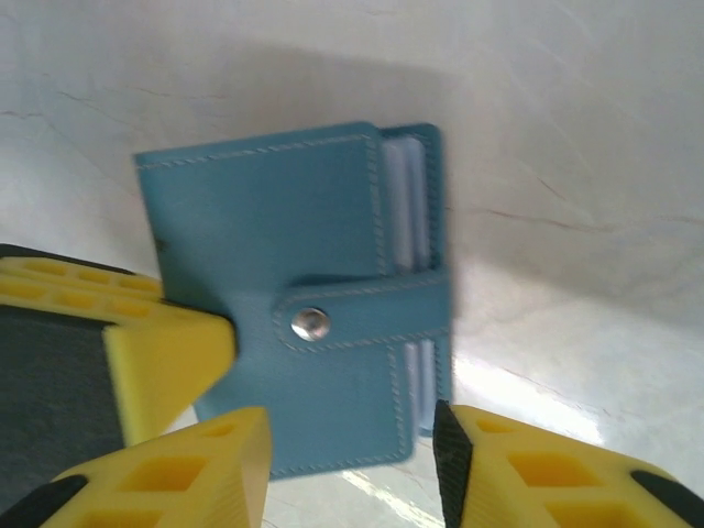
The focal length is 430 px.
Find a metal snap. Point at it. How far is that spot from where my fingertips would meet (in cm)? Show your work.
Where the fingertips would meet: at (353, 428), depth ≈ 9.3 cm
Metal snap: at (310, 323), depth ≈ 12.3 cm
Forward = object depth - fingertip depth = 12.3 - 9.3 = 3.0 cm
Right of the fingertips ≈ -1.2 cm
Down from the fingertips ≈ -1.8 cm
Total distance = sqrt(forward^2 + right^2 + down^2) = sqrt(3.0^2 + (-1.2)^2 + (-1.8)^2) = 3.7 cm
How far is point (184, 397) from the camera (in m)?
0.11
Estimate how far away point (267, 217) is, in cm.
11.5
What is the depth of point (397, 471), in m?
0.16
